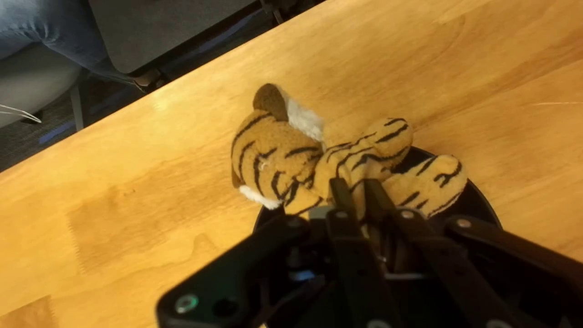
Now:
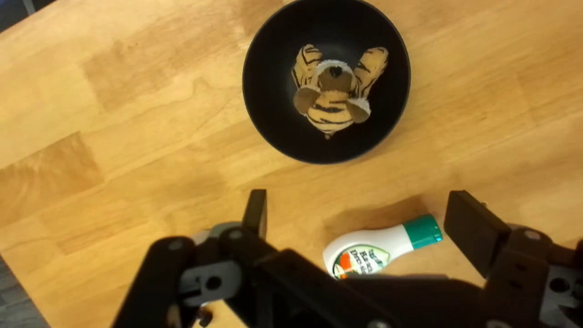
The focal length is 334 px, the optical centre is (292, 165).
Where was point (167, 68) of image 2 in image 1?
[165, 221]
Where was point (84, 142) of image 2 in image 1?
[52, 311]
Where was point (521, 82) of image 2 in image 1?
out of view
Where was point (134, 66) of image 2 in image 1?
[126, 217]
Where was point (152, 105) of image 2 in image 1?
[141, 267]
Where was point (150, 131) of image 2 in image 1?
[133, 301]
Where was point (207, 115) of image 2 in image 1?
hidden
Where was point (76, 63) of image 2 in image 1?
[64, 211]
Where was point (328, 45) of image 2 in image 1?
hidden
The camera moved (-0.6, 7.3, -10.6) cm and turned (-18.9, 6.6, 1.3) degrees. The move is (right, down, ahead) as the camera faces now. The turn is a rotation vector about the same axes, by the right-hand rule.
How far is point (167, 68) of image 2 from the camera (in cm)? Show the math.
Match in image 1: (165, 221)
Lens distortion: small
With the camera's turn undone = (165, 221) rotated by (18.9, -6.6, -1.3) degrees = (119, 113)
Shift in x = 119 - 167 = -48 px
Pixels from centre = 119 - 292 = -173 px
Depth = (focal length · move right - pixels from centre · move ahead) / shift = (334 · (-0.6) - (-173) · (-10.6)) / (-48) = (-200.4 - 1833.8) / (-48) = -2034.2 / (-48) = 42.4 cm
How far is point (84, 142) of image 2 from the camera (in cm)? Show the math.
Match in image 1: (52, 311)
Lens distortion: small
With the camera's turn undone = (52, 311) rotated by (18.9, -6.6, -1.3) degrees = (16, 205)
Shift in x = 16 - 84 = -68 px
Pixels from centre = 16 - 292 = -276 px
Depth = (focal length · move right - pixels from centre · move ahead) / shift = (334 · (-0.6) - (-276) · (-10.6)) / (-68) = (-200.4 - 2925.6) / (-68) = -3126 / (-68) = 46.0 cm
